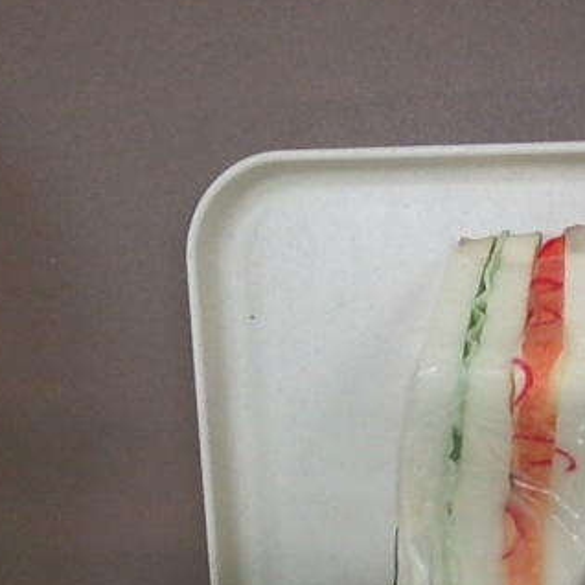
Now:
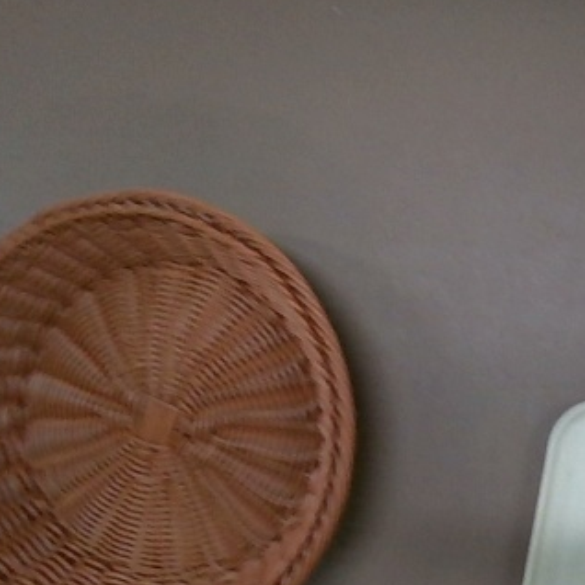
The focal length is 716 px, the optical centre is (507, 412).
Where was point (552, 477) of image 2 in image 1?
[224, 324]
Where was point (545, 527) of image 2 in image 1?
[227, 422]
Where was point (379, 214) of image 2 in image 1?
out of view
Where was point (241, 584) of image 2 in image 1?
out of view
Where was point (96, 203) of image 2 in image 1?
out of view
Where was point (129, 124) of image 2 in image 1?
out of view
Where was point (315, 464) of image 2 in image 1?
out of view
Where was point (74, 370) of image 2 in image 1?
out of view
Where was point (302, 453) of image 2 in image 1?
out of view
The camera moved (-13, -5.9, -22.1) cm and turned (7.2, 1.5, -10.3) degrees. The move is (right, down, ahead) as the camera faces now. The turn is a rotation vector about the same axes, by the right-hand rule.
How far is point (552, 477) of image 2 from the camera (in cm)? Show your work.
In image 1: (224, 324)
Lens distortion: small
With the camera's turn undone = (224, 324) rotated by (-7.2, -1.5, 10.3) degrees = (218, 363)
Parallax in x = 218 - 552 = -334 px
Pixels from centre = 218 - 507 = -289 px
Depth = (focal length · move right - pixels from centre · move ahead) / parallax = (716 · (-13) - (-289) · (-22.1)) / (-334) = (-9308 - 6386.9) / (-334) = -15694.9 / (-334) = 47.0 cm
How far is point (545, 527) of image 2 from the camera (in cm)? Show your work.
In image 1: (227, 422)
Lens distortion: small
With the camera's turn undone = (227, 422) rotated by (-7.2, -1.5, 10.3) degrees = (198, 460)
Parallax in x = 198 - 545 = -347 px
Pixels from centre = 198 - 507 = -309 px
Depth = (focal length · move right - pixels from centre · move ahead) / parallax = (716 · (-13) - (-309) · (-22.1)) / (-347) = (-9308 - 6828.9) / (-347) = -16136.9 / (-347) = 46.5 cm
